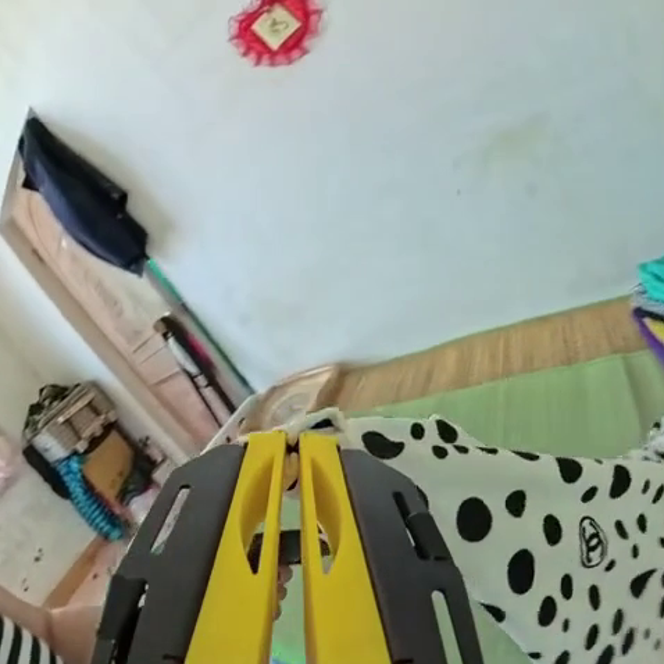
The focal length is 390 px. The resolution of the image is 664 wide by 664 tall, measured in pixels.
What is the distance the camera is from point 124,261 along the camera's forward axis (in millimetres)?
1428

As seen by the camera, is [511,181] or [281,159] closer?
[511,181]

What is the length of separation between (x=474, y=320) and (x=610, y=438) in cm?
61.7

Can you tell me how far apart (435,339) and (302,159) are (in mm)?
690

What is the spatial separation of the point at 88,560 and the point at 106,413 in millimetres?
1406

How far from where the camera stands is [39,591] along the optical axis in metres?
1.992

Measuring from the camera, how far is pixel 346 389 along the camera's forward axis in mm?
1348

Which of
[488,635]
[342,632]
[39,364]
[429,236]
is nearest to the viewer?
[342,632]

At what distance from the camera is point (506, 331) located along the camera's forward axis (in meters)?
1.107

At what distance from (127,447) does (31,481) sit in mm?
972

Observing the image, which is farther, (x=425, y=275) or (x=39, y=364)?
(x=39, y=364)

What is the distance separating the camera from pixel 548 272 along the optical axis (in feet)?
3.337

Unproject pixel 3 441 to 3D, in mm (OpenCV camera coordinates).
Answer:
(-2506, 664, 2196)

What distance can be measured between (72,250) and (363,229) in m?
1.553

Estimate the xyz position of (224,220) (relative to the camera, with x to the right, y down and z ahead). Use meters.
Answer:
(-0.366, -0.407, 1.339)

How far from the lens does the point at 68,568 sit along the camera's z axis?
2232 mm

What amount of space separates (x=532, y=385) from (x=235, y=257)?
1.058 metres

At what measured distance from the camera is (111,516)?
225.6 cm

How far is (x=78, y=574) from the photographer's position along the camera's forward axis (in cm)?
225.5

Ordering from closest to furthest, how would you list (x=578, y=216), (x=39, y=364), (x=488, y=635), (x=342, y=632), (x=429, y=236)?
(x=342, y=632)
(x=488, y=635)
(x=578, y=216)
(x=429, y=236)
(x=39, y=364)

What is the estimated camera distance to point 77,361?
2275mm

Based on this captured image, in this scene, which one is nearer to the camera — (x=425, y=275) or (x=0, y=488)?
(x=425, y=275)

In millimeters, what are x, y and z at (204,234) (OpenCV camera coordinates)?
(-456, -379, 1398)
